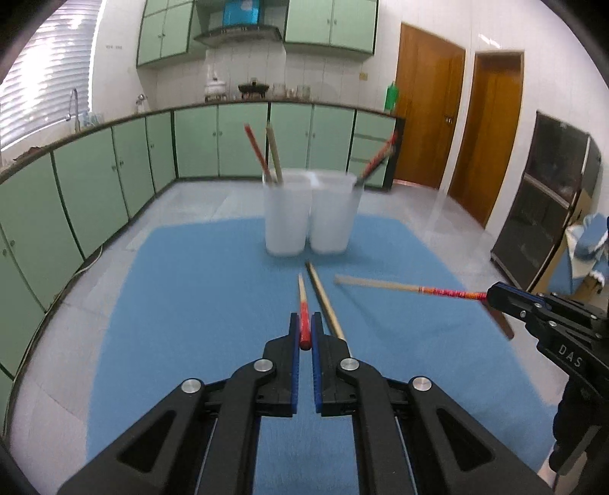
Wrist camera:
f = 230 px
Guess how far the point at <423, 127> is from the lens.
approximately 2118 mm
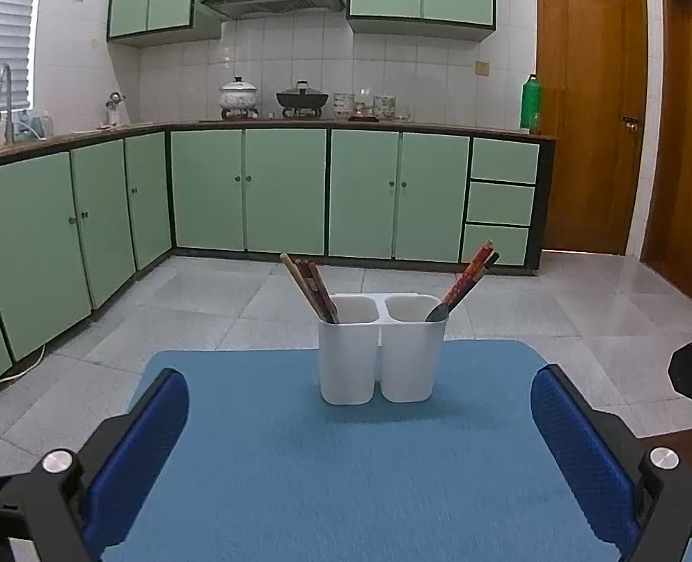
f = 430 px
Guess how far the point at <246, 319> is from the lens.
approximately 1755 mm
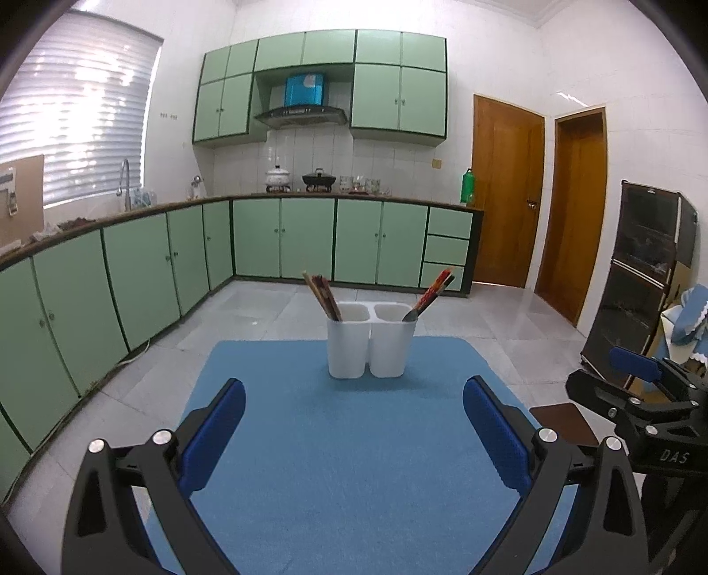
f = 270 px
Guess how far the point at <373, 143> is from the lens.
approximately 2264 mm
